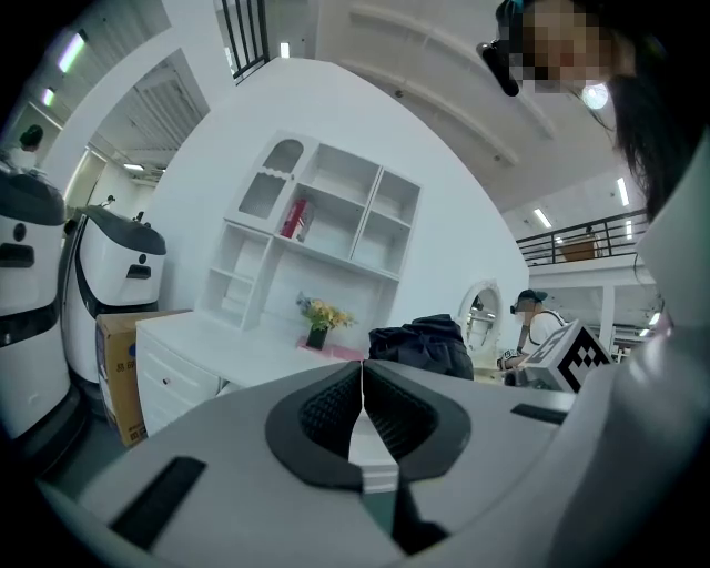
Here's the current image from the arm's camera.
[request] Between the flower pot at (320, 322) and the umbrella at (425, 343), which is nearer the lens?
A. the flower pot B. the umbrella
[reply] B
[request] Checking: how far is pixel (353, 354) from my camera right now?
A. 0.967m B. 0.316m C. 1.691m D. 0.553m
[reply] A
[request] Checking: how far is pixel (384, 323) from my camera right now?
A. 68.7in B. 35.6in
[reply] B
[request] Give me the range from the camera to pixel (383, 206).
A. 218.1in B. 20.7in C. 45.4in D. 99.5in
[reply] C
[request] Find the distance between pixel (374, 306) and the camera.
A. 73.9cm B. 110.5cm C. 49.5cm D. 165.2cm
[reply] B
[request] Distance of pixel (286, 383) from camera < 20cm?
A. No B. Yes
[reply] B
